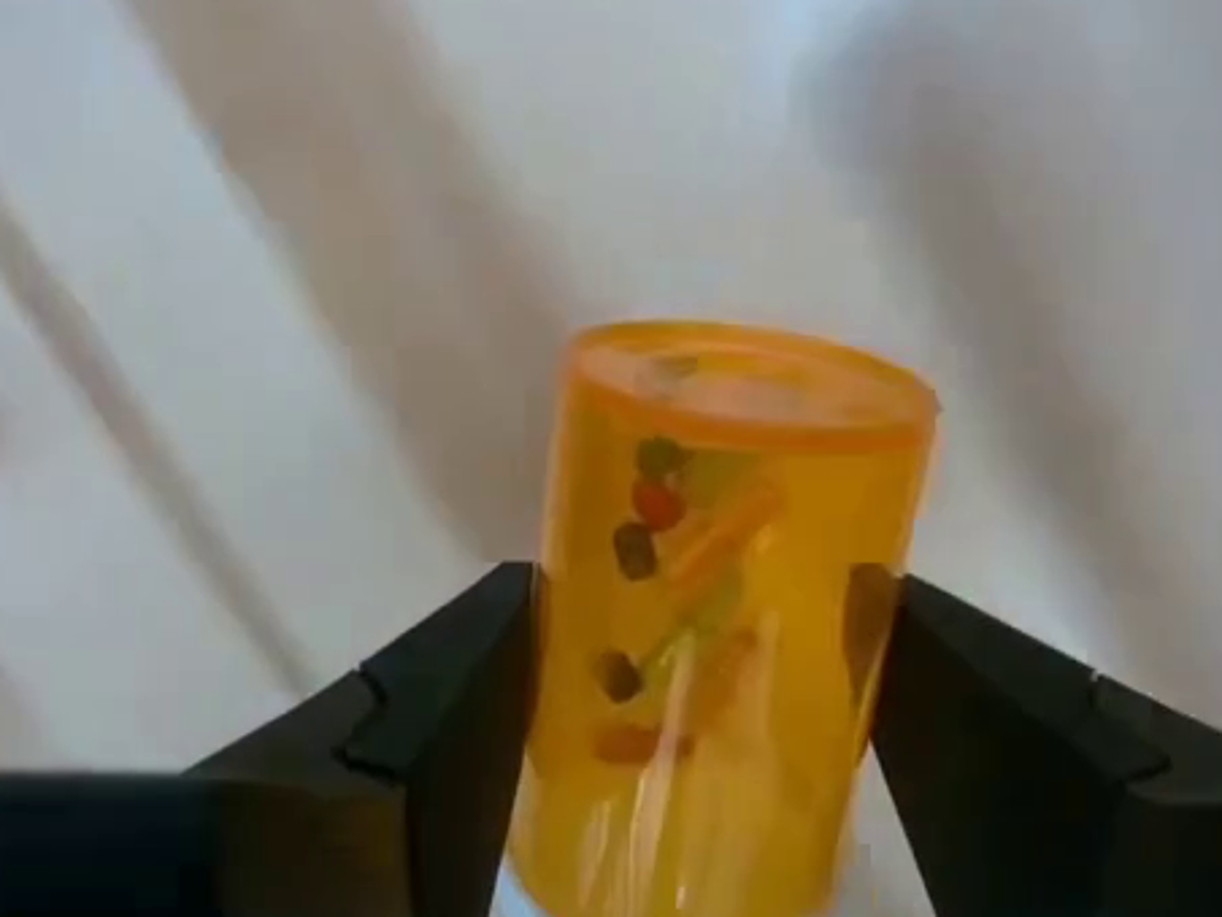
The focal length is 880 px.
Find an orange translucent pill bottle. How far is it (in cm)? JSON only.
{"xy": [739, 444], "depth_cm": 7.9}
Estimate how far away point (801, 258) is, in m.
0.143
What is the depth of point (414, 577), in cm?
15.5
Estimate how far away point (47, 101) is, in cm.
13.8
